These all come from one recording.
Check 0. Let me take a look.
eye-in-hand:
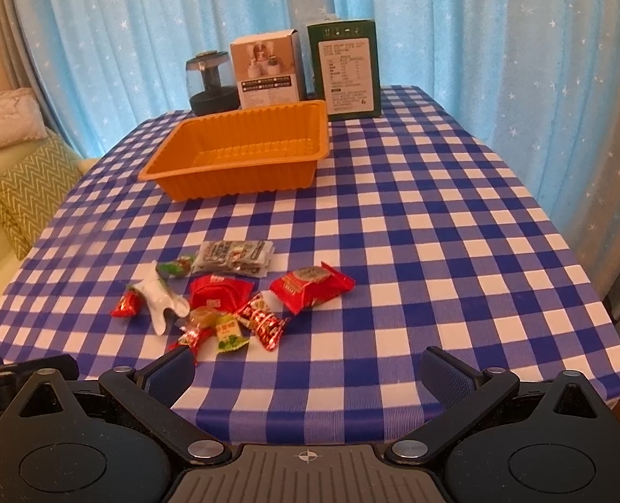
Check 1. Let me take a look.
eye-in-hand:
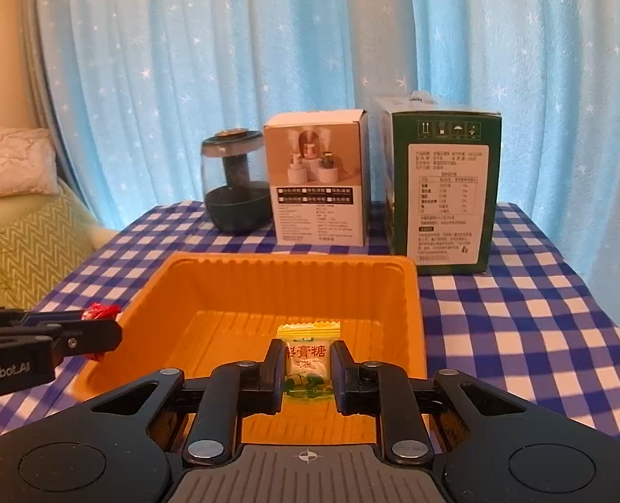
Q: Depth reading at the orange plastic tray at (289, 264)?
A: 35.6 cm.
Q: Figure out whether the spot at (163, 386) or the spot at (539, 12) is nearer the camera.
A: The spot at (163, 386).
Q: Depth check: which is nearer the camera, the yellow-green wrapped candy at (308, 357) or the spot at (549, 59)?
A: The yellow-green wrapped candy at (308, 357).
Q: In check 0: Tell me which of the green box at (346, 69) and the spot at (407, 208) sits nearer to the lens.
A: The spot at (407, 208).
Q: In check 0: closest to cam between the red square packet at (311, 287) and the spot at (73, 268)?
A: The red square packet at (311, 287).
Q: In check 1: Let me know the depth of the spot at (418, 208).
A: 38.5 cm.
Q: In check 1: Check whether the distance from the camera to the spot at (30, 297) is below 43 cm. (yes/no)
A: No.
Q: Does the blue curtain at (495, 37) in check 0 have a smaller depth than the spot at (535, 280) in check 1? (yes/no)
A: No.
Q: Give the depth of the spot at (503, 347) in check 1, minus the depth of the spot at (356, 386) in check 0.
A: 4.6 cm.
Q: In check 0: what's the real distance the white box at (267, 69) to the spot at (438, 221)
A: 51.1 cm.
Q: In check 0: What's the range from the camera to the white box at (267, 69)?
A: 67.5 cm.
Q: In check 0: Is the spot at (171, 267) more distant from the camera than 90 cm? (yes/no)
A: No.
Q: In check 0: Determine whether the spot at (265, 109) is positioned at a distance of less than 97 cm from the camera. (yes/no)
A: Yes.
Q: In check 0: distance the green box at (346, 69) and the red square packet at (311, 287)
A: 48.4 cm.
